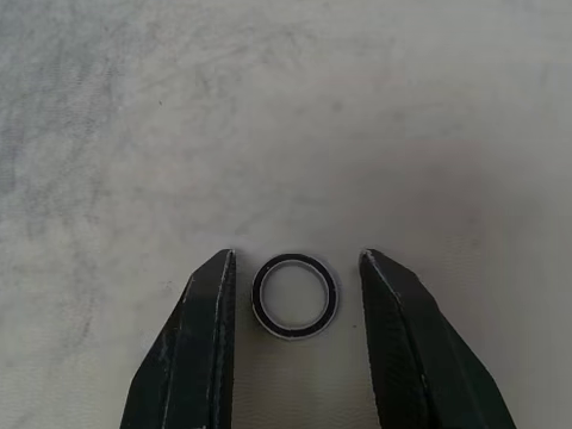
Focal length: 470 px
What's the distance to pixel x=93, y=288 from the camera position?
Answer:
10.7 centimetres.
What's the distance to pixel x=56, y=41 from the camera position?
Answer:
12.9 centimetres.
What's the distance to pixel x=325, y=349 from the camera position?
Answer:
10.4 centimetres.
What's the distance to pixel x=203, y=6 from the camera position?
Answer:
13.9 centimetres.
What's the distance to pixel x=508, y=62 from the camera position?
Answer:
14.0 centimetres.
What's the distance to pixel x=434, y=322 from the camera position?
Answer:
7.8 centimetres.
